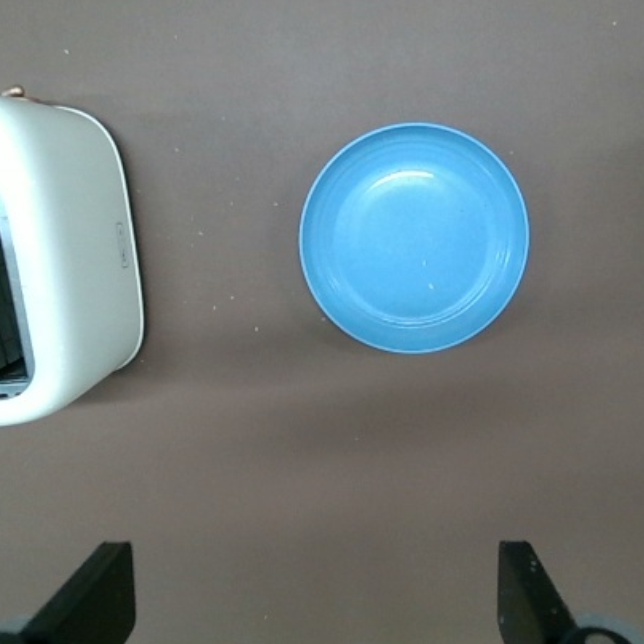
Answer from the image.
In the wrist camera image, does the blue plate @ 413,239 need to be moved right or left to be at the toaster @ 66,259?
left
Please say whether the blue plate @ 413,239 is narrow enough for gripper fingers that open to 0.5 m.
yes
